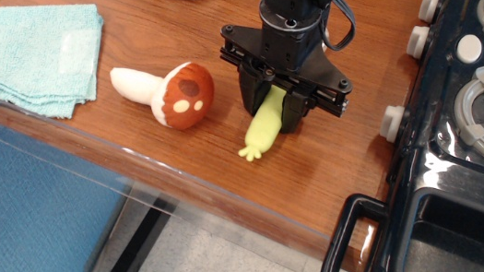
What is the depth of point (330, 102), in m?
0.39
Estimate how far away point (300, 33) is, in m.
0.35
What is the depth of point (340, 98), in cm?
38.0
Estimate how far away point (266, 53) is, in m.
0.38
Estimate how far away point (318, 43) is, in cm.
39.6
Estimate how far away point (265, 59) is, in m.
0.39
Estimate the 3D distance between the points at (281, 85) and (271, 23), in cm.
7.1
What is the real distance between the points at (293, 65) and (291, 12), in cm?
4.4
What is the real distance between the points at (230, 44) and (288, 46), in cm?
6.2
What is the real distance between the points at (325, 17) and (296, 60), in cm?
3.8
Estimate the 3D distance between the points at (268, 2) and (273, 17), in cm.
1.0
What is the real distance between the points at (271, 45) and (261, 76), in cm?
4.5
